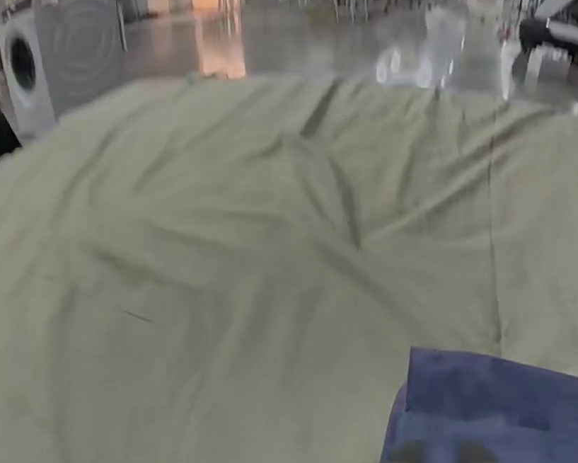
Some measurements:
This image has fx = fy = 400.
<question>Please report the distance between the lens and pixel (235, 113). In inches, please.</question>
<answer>25.7 inches</answer>
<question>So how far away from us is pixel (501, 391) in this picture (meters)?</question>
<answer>0.202 meters</answer>
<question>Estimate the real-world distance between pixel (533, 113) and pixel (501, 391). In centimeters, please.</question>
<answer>57.3 centimeters</answer>
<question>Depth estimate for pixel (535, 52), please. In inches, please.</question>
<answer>96.9 inches</answer>
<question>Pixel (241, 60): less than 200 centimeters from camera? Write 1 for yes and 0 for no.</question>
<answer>0</answer>
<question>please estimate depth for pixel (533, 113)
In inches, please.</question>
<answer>23.2 inches</answer>
